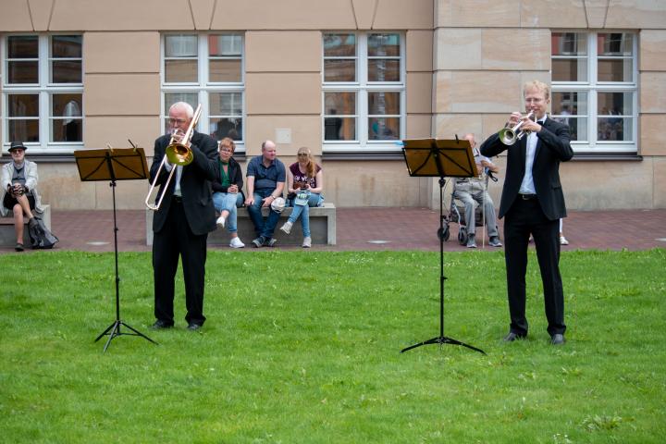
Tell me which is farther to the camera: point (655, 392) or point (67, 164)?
point (67, 164)

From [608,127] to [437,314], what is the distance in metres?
12.4

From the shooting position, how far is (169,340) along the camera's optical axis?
9.83 metres

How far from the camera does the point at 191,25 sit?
21688mm

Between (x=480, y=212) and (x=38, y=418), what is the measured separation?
10.0 m

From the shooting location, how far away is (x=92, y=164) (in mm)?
10078

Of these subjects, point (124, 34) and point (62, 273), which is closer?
point (62, 273)

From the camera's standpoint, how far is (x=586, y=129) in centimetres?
2248

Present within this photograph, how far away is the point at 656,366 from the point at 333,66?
565 inches

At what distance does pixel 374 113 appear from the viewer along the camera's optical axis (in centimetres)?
2242

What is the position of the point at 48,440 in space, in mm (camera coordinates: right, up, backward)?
(-1635, -1258, -6863)

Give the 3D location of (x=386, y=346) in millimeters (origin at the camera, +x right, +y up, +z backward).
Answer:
(430, -1006, -9656)

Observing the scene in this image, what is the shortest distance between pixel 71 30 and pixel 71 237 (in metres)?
5.59

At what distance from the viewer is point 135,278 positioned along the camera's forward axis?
43.1ft

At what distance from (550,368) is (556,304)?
3.37 feet

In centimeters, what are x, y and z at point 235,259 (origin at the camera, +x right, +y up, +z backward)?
(-120, -46, -1465)

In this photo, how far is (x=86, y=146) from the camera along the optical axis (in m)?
21.9

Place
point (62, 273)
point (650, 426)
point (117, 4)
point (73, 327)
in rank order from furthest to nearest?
point (117, 4), point (62, 273), point (73, 327), point (650, 426)

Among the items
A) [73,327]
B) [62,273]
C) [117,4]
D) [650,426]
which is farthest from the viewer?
[117,4]

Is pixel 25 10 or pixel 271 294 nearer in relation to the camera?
pixel 271 294

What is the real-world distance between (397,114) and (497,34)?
2405 millimetres

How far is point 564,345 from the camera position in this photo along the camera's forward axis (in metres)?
9.55

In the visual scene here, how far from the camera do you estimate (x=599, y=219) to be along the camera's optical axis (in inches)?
790
